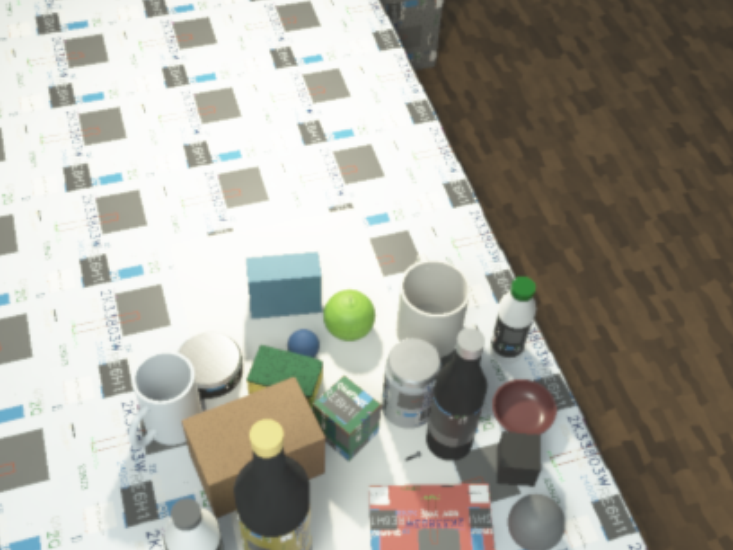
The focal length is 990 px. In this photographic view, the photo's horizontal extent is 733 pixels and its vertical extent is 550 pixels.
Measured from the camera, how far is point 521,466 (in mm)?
1170

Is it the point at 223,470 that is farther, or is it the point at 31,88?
the point at 31,88

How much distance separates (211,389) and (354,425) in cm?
19.7

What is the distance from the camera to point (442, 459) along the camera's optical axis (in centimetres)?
122.1

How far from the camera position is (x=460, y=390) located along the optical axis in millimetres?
1100

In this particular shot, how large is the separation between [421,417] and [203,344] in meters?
0.294

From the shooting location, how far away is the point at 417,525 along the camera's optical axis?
1.160 metres

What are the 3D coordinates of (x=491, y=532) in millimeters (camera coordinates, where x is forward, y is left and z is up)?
(1158, -147, -304)

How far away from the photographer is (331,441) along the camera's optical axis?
1.215 metres

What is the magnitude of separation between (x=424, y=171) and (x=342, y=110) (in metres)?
0.181

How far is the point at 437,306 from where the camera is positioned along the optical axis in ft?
4.455

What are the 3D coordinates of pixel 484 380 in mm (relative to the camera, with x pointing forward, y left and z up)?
(1114, -133, -119)

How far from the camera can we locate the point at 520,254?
2423 mm

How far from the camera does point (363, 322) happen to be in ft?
4.206

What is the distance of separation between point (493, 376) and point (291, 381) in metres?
0.283
